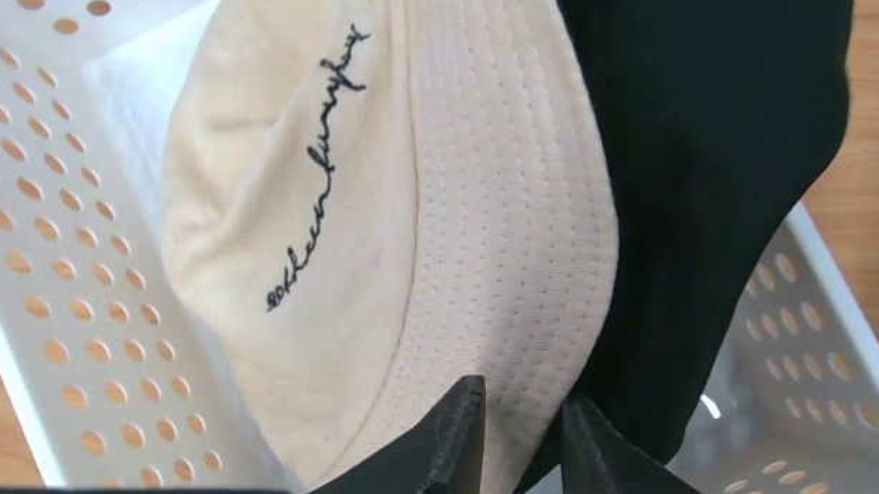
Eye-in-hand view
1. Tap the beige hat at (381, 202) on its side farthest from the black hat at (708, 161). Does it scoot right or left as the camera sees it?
right
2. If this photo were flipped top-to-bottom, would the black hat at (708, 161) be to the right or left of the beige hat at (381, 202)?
right
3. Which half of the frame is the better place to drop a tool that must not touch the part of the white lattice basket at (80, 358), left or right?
right
